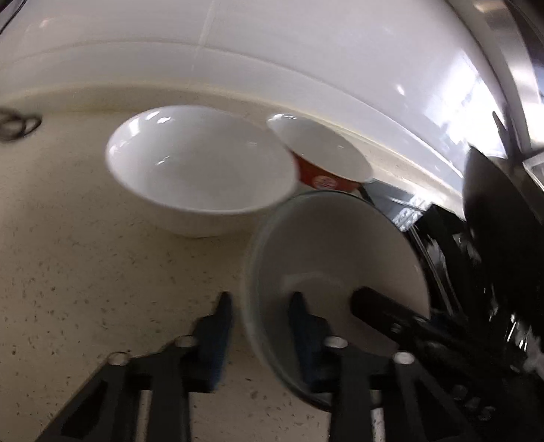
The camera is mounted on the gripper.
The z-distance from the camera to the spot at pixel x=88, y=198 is 0.13m.
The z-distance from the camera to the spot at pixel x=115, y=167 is 0.10m.
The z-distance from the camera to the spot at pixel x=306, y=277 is 0.12m.
